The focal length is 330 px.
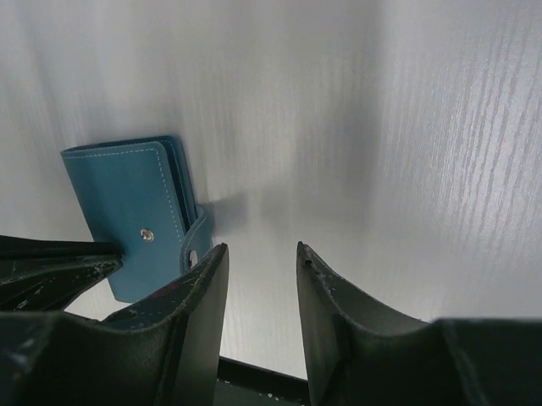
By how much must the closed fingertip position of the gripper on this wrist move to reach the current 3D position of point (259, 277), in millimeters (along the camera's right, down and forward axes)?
(-3, 22, 46)

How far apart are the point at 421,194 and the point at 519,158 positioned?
0.126ft

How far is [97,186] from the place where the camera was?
0.619 feet

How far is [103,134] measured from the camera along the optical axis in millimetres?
196

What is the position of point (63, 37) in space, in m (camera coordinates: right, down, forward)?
(-0.114, -0.093, 0.181)

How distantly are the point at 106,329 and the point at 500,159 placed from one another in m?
0.149

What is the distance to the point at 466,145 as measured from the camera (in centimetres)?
13.4

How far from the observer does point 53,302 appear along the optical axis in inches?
7.27

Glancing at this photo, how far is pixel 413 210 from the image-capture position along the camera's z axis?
0.151 metres

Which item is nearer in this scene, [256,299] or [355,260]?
[355,260]

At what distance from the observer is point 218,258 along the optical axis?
12.0 centimetres

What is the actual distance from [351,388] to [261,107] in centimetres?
12.7

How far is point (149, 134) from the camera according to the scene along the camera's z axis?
18.5 cm

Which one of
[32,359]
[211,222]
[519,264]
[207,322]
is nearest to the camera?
[32,359]

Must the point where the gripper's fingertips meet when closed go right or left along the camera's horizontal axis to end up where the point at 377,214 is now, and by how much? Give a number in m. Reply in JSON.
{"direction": "right", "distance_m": 0.054}

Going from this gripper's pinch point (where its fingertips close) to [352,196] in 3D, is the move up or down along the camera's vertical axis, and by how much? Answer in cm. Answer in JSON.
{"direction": "up", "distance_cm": 2.5}

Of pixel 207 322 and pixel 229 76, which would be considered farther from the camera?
pixel 229 76

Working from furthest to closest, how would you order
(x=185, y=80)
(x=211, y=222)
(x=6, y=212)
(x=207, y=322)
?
(x=6, y=212), (x=211, y=222), (x=185, y=80), (x=207, y=322)

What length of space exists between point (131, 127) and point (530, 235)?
0.203m

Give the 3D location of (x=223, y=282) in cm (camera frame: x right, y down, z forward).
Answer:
(-1.8, 3.0, 12.7)

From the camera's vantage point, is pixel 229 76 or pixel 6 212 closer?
pixel 229 76

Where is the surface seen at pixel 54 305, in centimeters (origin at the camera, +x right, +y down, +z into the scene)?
(-12.3, 5.7, 18.7)

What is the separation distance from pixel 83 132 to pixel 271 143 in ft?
0.399

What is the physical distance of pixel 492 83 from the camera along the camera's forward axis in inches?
4.87

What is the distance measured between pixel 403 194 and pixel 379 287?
5.1 cm

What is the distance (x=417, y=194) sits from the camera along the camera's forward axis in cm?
14.8

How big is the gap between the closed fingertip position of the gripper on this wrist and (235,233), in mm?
44
